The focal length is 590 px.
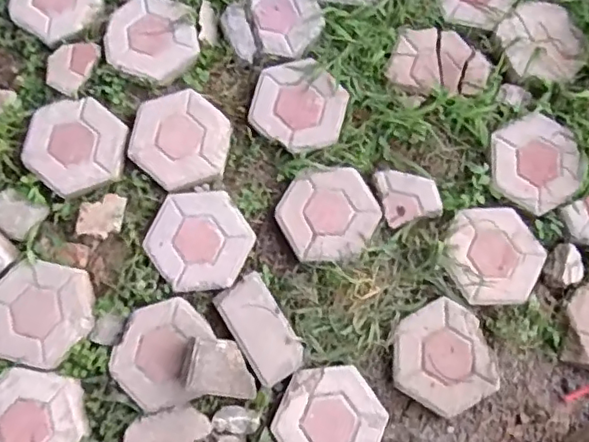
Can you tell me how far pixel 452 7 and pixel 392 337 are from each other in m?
0.733

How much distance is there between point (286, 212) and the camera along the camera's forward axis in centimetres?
124.2

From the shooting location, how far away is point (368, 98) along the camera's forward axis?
127.9 centimetres

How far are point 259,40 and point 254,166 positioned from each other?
0.926 ft

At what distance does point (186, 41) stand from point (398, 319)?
0.753 m

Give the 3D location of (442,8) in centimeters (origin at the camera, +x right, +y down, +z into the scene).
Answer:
(33.0, -47.4, 129.6)

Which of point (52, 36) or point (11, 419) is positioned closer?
point (11, 419)

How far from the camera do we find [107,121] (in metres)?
1.257

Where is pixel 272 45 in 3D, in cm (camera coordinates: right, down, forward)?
(-4.8, -38.6, 129.0)

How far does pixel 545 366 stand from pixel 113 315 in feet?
2.874

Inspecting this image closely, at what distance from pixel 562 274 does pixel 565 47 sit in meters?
0.503

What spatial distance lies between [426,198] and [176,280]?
0.540 meters

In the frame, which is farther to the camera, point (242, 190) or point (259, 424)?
point (242, 190)

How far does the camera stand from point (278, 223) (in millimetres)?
1259

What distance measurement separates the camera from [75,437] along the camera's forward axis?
1155 millimetres

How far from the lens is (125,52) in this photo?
4.280 feet

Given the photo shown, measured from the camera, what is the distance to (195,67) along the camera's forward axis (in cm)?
130.7

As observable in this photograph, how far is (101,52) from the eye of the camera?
1311mm

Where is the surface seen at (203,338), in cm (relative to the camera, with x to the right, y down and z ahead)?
(-17.4, 22.4, 115.4)

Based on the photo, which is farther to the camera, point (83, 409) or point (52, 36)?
point (52, 36)

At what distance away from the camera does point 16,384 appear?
117.3cm
